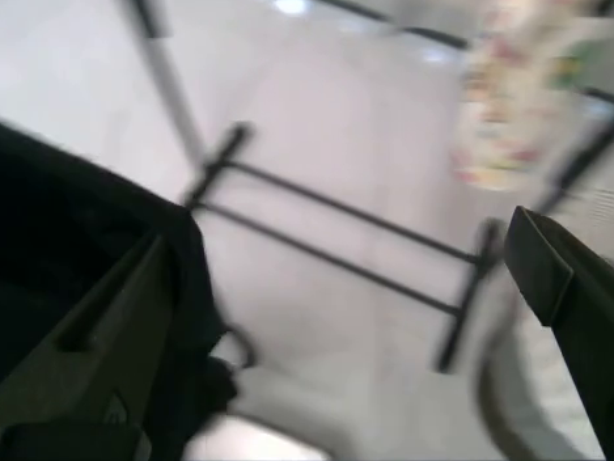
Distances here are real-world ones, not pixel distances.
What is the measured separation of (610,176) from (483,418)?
751 mm

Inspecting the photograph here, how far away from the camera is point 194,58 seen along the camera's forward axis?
1.37 meters

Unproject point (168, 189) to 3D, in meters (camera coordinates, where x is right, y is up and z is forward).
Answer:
(-0.371, 0.111, 1.152)

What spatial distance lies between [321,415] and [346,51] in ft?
3.54

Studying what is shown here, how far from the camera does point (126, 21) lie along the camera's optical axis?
1.44 m

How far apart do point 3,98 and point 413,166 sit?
1247mm

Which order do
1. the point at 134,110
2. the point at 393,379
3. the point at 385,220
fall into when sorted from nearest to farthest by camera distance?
the point at 393,379 < the point at 385,220 < the point at 134,110

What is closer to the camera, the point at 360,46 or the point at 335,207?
the point at 335,207

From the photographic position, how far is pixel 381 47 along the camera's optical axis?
1.37 m

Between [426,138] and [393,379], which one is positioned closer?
[393,379]

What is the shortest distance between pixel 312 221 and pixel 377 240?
6.82 inches

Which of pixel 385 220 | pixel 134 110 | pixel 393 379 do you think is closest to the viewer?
pixel 393 379

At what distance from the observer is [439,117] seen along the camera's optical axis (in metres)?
1.24

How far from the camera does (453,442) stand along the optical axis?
2.841 feet

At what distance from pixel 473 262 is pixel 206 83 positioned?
3.093ft

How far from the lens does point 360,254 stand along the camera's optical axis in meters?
1.06

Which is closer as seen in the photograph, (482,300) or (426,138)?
(482,300)

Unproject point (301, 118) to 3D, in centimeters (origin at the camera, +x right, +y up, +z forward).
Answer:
(-1.5, 32.9, 125.5)

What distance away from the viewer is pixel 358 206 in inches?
44.05

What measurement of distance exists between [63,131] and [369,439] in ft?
3.83

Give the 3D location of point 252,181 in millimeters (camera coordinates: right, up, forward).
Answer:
(-148, 133, 1159)

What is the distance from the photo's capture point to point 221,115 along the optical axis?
1.27 meters

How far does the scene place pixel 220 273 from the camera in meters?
1.04
